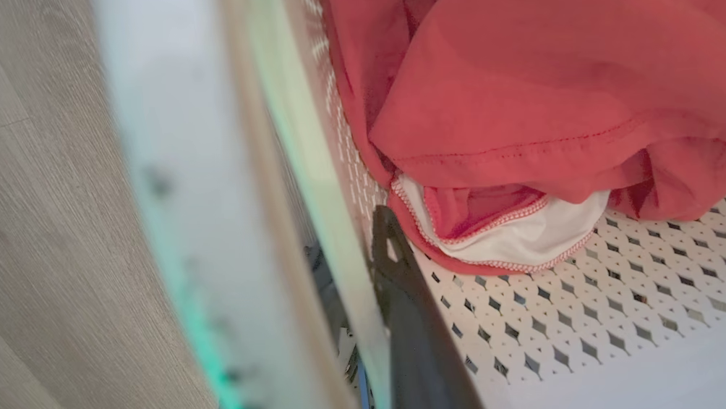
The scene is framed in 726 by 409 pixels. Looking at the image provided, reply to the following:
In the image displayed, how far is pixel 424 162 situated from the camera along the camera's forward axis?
0.140 m

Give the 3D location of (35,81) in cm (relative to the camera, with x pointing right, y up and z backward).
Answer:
(-33.1, 12.3, -34.0)

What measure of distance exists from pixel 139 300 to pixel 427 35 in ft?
1.662

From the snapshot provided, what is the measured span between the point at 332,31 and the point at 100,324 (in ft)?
1.746

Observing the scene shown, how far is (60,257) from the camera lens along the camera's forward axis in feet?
1.406

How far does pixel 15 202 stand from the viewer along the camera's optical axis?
1.285 ft

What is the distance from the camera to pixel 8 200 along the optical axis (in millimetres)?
390

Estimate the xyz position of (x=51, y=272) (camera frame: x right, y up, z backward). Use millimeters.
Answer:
(-381, -84, -436)

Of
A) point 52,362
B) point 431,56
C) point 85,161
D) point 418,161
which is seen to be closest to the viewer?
point 431,56

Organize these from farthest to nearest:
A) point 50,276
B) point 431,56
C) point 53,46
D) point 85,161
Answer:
point 50,276 > point 85,161 > point 53,46 > point 431,56

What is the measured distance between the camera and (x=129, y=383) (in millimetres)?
526

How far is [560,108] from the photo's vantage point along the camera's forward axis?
0.123 m

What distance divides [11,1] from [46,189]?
0.195m

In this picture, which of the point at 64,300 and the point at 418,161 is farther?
the point at 64,300

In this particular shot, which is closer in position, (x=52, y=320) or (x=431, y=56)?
(x=431, y=56)

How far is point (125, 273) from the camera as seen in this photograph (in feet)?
1.470

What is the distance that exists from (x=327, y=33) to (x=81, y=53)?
13.72 inches

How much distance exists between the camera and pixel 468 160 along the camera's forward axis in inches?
5.34

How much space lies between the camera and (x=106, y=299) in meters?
0.461

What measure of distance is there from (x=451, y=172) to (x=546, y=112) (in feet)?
0.134

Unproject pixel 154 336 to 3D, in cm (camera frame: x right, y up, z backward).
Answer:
(-28.2, -17.8, -49.4)

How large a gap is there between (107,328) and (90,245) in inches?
4.98

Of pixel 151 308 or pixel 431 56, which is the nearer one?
pixel 431 56
